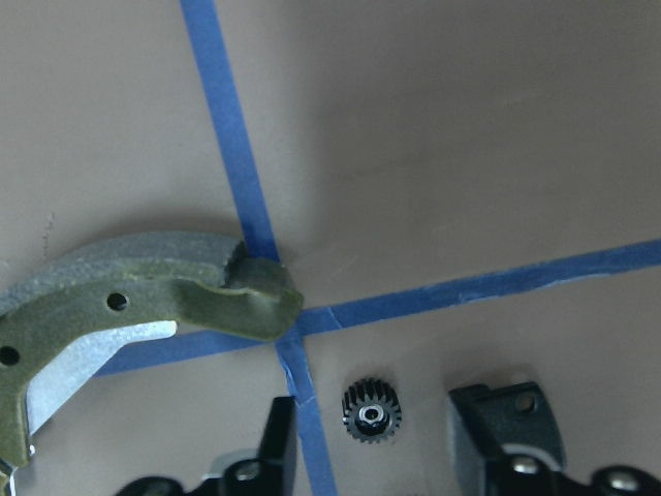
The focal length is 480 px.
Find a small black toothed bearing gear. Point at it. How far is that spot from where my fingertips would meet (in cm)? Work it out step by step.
Where the fingertips would meet: pixel (370, 421), depth ≈ 16.0 cm
Small black toothed bearing gear: pixel (370, 403), depth ≈ 18.6 cm
Forward = object depth - fingertip depth = 18.6 - 16.0 = 2.6 cm
Right of the fingertips ≈ 0.2 cm
Down from the fingertips ≈ 0.2 cm
Straight-line distance = sqrt(forward^2 + right^2 + down^2) = sqrt(2.6^2 + 0.2^2 + 0.2^2) = 2.6 cm
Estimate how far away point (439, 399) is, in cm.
19.4
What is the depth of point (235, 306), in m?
0.152
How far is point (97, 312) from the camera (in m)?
0.152
